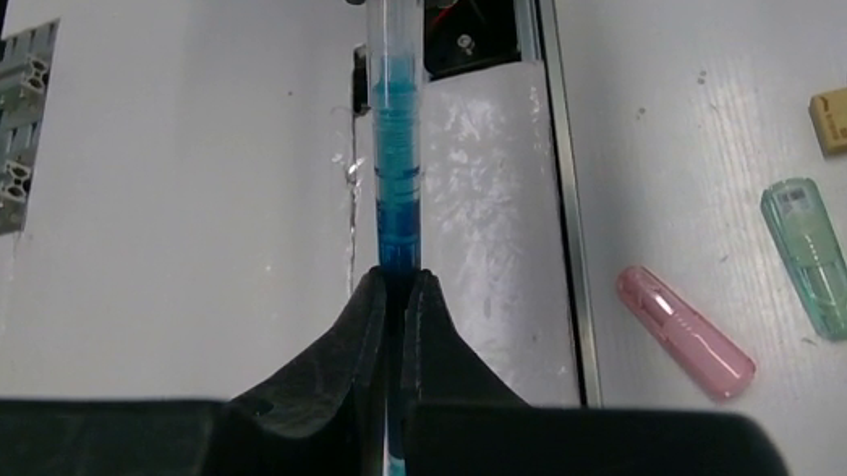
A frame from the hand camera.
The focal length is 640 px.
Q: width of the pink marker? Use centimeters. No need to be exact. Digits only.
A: 3
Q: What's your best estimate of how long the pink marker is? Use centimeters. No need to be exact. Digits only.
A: 9
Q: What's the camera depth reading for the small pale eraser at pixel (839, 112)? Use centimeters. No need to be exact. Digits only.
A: 34
